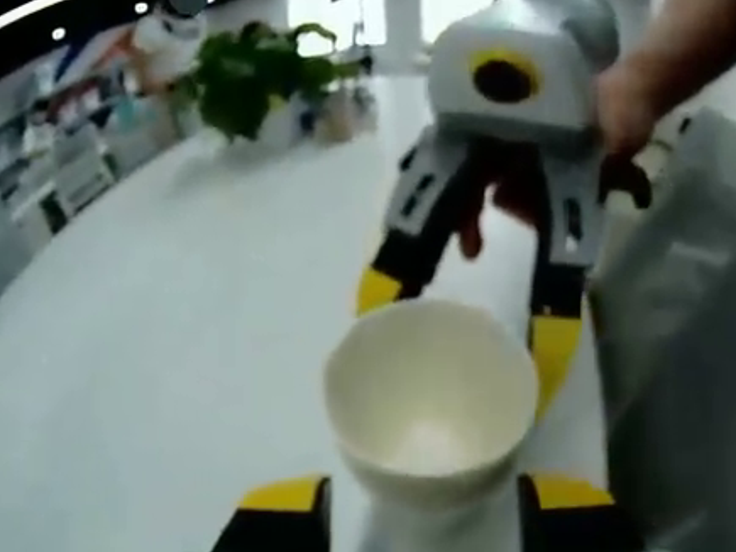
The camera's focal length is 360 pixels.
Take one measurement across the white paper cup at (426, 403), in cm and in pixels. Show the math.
True span ≈ 6.9 cm
Edges: (326, 391), (534, 417)
Span in the image = sqrt((534 - 326)^2 + (417 - 391)^2) = 210 px
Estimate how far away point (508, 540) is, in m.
0.176
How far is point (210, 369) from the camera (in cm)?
26.9
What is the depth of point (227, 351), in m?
0.284
